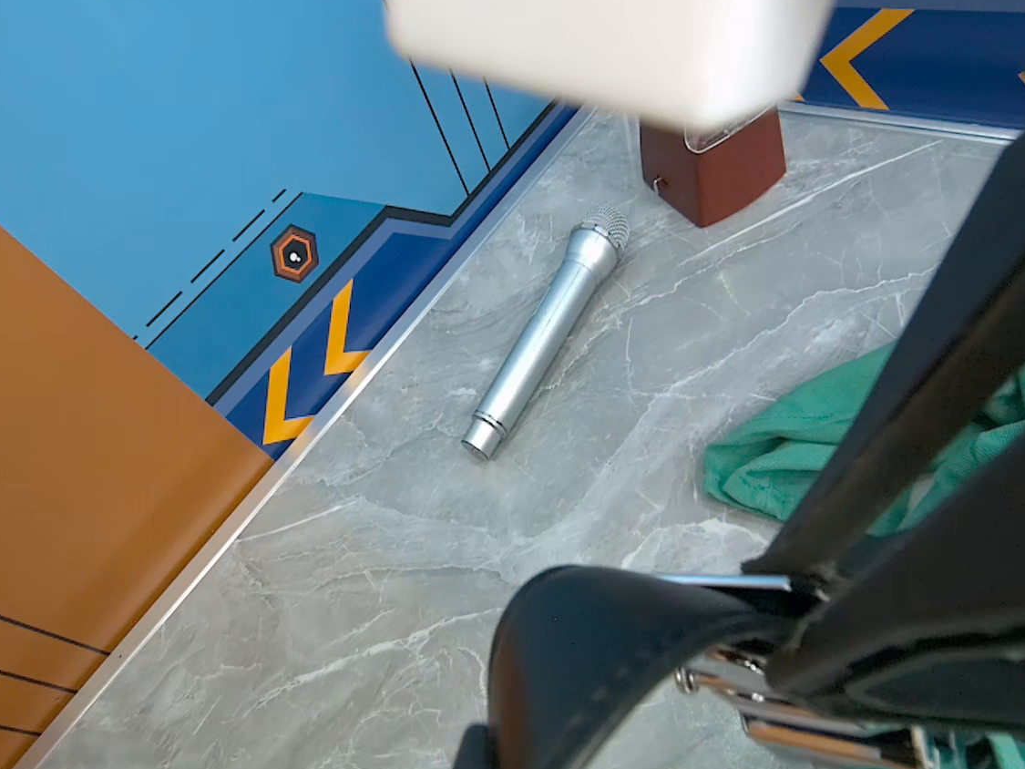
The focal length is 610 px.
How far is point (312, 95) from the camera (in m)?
0.495
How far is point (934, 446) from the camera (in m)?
0.093
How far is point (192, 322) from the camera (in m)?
0.484
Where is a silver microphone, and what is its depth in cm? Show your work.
Position in the image: (597, 238)
Edge pixels: (480, 458), (614, 210)
Size in pixels = sqrt((614 - 480)^2 + (458 - 210)^2) = 282 px
True size: about 23.5 cm
Distance from the camera = focal length * true size / size in pixels = 610 * 23.5 / 282 = 50.8 cm
